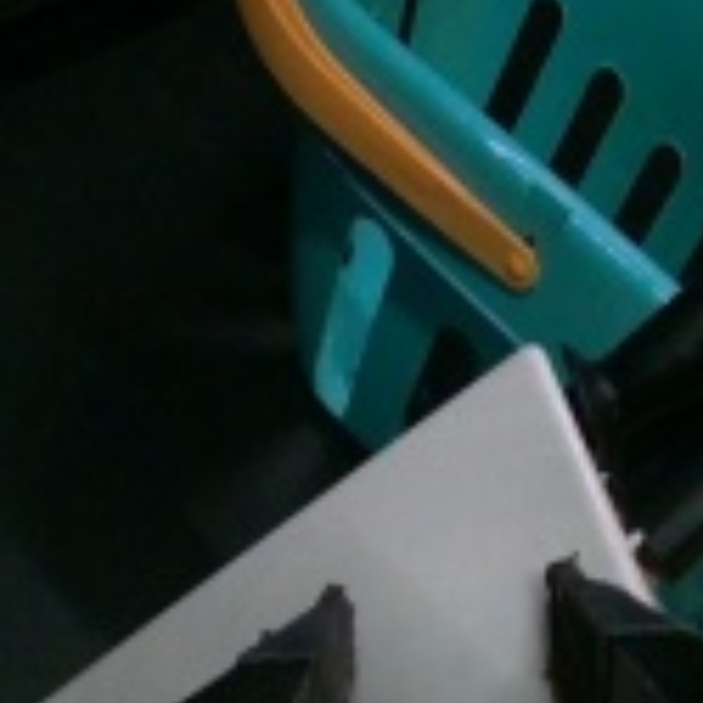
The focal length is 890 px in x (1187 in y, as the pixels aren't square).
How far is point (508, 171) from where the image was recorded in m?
0.200

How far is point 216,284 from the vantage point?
34.1 centimetres

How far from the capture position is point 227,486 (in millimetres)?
298

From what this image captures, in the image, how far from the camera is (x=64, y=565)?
0.873 ft

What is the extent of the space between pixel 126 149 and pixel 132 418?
0.322ft

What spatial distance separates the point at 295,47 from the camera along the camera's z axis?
215 millimetres

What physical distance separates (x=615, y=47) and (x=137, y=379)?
0.650 ft

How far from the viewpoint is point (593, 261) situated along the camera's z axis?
19.8 centimetres

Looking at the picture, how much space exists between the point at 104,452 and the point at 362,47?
137 millimetres

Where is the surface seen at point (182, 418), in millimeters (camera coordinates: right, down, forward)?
(-57, 18, 306)

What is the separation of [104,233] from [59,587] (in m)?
0.112

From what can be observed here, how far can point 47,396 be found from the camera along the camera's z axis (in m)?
0.293

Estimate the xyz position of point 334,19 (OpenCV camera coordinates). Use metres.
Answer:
(-0.004, -0.058, 0.215)

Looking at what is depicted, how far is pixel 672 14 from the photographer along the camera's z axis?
32.5 centimetres

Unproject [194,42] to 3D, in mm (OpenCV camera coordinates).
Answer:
(-69, -101, 406)

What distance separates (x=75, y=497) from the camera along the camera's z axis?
278 mm
